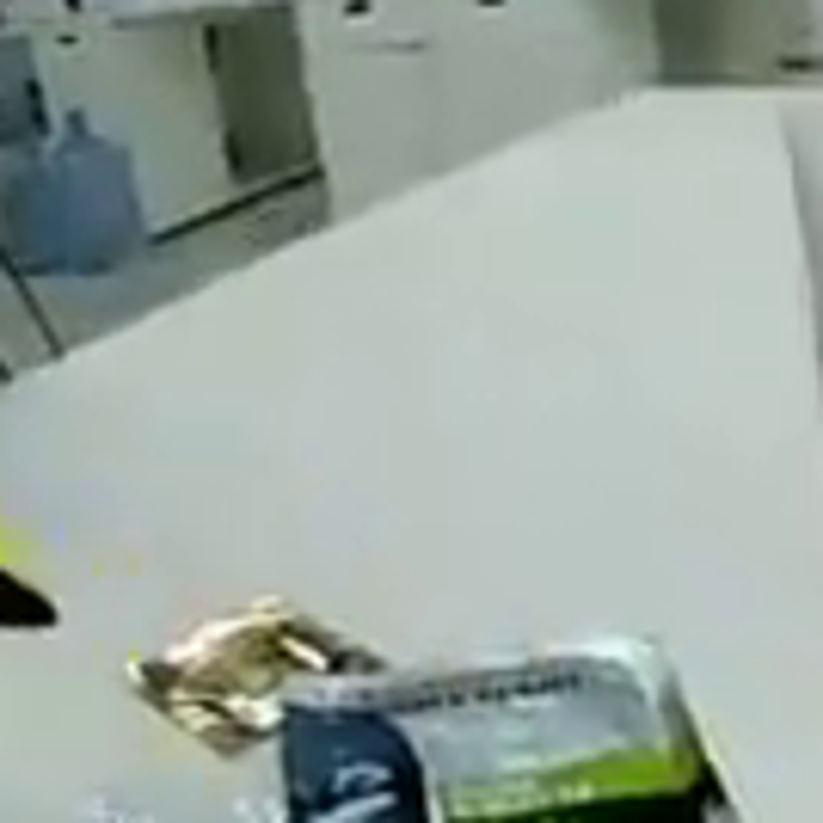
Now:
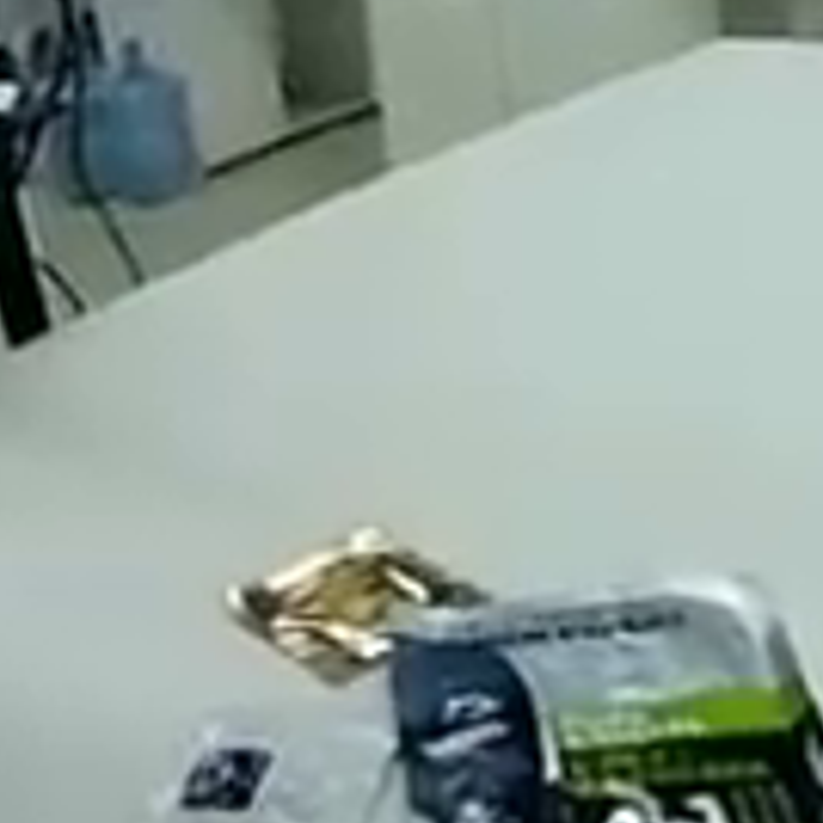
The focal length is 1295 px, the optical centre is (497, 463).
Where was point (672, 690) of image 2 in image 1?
[565, 756]
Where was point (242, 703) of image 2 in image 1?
[134, 778]
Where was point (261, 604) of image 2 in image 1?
[158, 677]
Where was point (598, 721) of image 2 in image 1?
[489, 789]
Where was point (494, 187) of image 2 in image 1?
[413, 246]
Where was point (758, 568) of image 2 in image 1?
[657, 627]
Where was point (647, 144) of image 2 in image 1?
[569, 197]
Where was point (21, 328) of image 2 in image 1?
out of view
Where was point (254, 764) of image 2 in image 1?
out of view
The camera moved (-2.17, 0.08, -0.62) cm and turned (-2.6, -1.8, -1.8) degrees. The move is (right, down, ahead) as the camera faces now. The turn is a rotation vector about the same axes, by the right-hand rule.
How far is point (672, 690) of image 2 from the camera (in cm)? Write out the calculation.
In image 1: (565, 756)
Lens distortion: small
Corrected for the turn = (565, 756) rotated by (2.6, 1.8, 1.8) degrees = (597, 698)
Shift in x = 597 - 672 = -75 px
Pixels from centre = 597 - 497 = 100 px
Depth = (focal length × move right - pixels from centre × move ahead) / shift = (1295 × (-2.17) - 100 × (-0.62)) / (-75) = (-2810.15 - (-62)) / (-75) = -2748.15 / (-75) = 36.6 cm
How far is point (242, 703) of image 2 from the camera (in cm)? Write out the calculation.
In image 1: (134, 778)
Lens distortion: too large to triangulate
Depth by eye ≈ 38.4 cm
